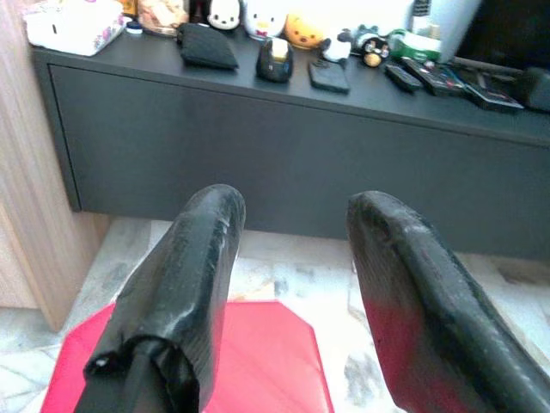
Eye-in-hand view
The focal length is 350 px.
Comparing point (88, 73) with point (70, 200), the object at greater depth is point (70, 200).
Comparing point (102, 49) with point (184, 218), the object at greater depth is point (102, 49).
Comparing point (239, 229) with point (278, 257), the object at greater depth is point (278, 257).
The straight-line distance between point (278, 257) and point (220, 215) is 1048 mm.
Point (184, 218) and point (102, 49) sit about 679 mm from each other.
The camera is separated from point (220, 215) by 74 mm.
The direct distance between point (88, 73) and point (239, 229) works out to 624 mm.
